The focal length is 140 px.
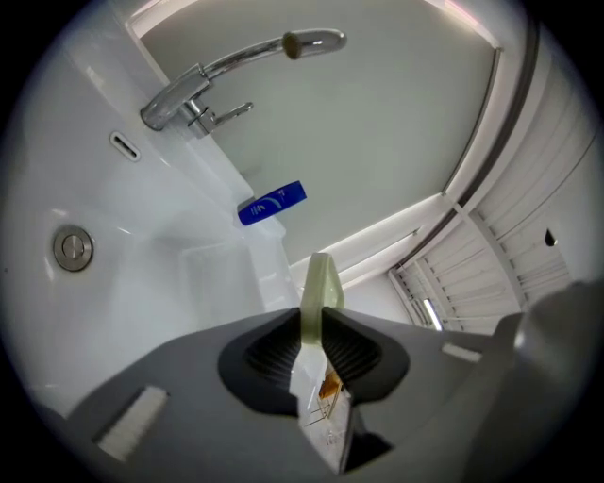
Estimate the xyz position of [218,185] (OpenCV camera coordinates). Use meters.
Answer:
(-0.183, -0.118, 0.266)

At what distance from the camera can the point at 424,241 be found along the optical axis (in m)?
2.19

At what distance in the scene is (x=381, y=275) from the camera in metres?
4.12

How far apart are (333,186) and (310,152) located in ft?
0.81

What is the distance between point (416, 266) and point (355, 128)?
132.71 inches

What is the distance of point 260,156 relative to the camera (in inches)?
16.96

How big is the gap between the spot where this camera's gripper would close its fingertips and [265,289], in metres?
0.23

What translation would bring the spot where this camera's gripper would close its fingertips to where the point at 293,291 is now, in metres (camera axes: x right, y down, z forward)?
(-0.041, 0.114, 0.341)

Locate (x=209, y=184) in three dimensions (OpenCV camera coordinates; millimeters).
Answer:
(-185, -110, 240)

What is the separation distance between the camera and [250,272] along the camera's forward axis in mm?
303

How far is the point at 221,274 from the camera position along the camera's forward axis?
0.811 ft

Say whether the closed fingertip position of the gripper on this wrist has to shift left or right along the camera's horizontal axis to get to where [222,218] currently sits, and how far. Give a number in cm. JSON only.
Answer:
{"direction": "left", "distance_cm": 17.9}

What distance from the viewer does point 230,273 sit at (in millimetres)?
266

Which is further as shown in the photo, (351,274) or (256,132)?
(351,274)

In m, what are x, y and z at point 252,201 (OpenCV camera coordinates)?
(-0.139, -0.105, 0.363)

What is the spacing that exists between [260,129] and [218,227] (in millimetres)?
326

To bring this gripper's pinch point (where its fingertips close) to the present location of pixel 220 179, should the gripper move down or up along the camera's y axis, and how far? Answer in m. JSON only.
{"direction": "up", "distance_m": 0.186}

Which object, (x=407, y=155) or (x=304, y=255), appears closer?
(x=407, y=155)

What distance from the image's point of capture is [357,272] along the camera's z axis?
2294 mm

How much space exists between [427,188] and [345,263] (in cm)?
112.6

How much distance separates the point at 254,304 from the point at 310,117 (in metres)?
0.55

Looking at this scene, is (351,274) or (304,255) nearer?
(304,255)

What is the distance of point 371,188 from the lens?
811 mm

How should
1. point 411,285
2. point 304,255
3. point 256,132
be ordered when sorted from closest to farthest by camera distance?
point 256,132, point 304,255, point 411,285

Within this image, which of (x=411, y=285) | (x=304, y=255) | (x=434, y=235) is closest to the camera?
(x=304, y=255)

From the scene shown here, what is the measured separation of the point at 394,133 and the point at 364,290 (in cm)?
440.6

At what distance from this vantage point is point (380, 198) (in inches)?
37.49
